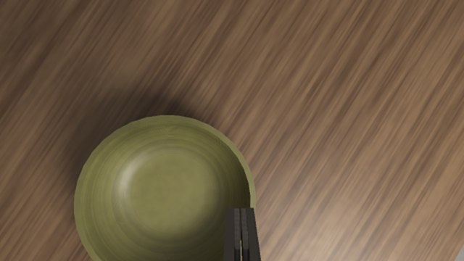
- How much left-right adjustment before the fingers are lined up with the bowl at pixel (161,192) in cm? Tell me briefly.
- Looks like 4.6 cm to the left.
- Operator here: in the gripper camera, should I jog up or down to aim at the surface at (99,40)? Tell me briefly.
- It has to go up to point at the surface at (99,40).
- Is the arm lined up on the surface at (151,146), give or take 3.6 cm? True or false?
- false
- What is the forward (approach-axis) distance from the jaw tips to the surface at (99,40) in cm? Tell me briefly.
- 6.7 cm.
